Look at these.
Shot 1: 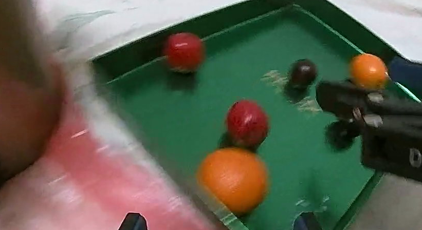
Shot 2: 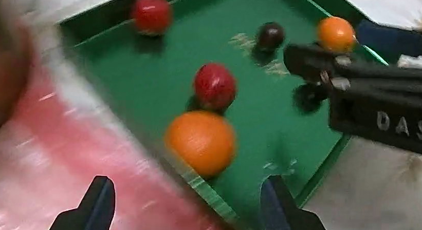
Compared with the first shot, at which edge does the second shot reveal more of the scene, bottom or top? Bottom.
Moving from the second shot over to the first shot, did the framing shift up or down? Up.
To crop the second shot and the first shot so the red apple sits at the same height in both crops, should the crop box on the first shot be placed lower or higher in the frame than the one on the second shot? Lower.
